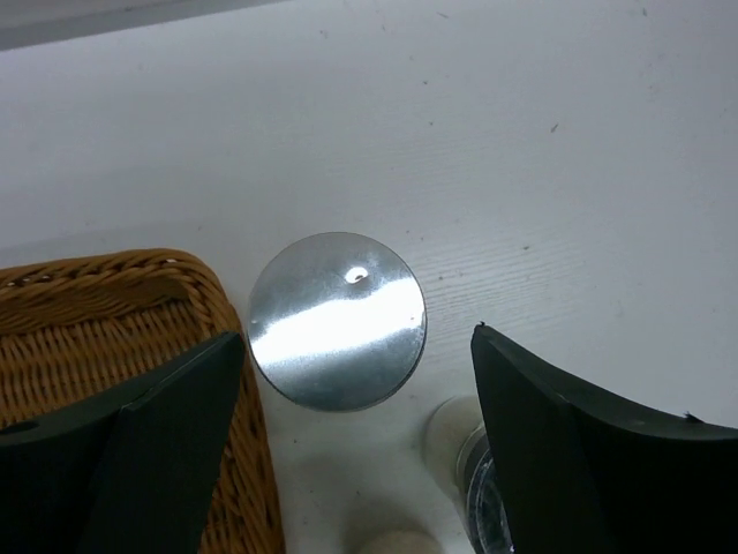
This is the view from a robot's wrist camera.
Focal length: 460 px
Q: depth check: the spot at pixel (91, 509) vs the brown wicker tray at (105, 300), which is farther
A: The brown wicker tray at (105, 300).
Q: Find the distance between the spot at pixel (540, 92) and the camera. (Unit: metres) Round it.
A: It's about 0.32m away.
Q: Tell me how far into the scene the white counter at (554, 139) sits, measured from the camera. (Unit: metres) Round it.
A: Its depth is about 0.31m.
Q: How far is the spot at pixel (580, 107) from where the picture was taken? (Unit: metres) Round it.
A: It's 0.32m away.
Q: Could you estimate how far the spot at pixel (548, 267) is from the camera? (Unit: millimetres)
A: It's roughly 298mm from the lens.
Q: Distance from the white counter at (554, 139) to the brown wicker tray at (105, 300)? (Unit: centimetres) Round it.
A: approx 31cm
